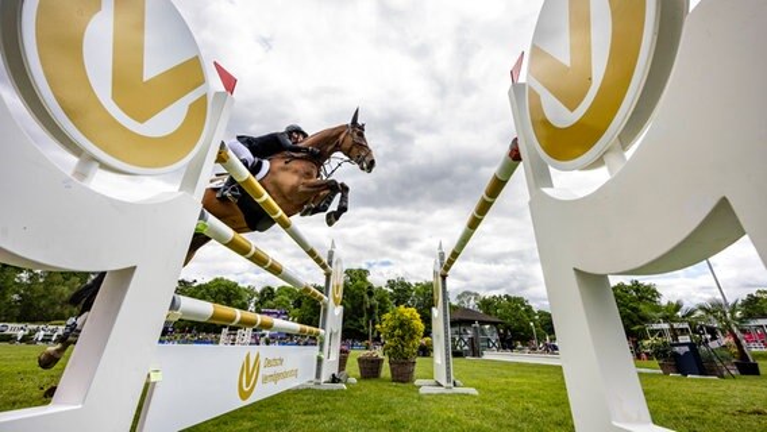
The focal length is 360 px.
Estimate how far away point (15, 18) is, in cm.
117.8
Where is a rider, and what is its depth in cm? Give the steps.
Location: (263, 151)
Endpoints: (216, 195), (303, 130)
Size in the image = √((303 - 216)² + (195 - 130)²) = 109 px
Actual size ≈ 88.5 cm
Depth = focal length · actual size / size in the image = 360 · 88.5 / 109 = 292.3 cm
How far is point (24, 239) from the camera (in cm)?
114.1
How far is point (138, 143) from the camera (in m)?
1.368
